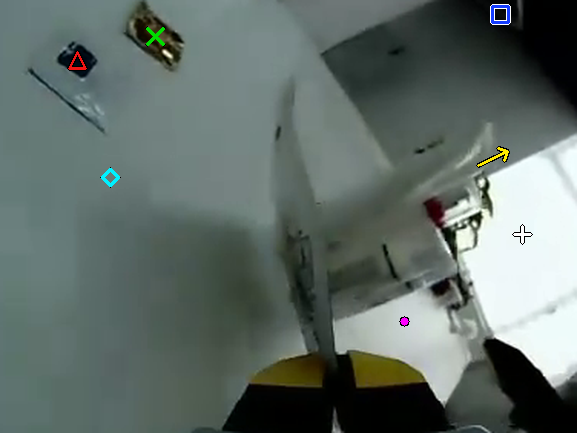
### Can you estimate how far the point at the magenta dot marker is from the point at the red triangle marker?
1.9 feet.

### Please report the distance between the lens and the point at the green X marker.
0.7 feet.

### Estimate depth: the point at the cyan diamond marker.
0.5 feet.

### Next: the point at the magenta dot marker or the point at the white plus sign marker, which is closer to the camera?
The point at the magenta dot marker.

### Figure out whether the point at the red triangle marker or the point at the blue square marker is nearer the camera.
The point at the red triangle marker.

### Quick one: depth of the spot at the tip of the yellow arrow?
7.1 feet.

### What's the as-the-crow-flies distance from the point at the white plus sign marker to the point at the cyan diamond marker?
8.5 feet.

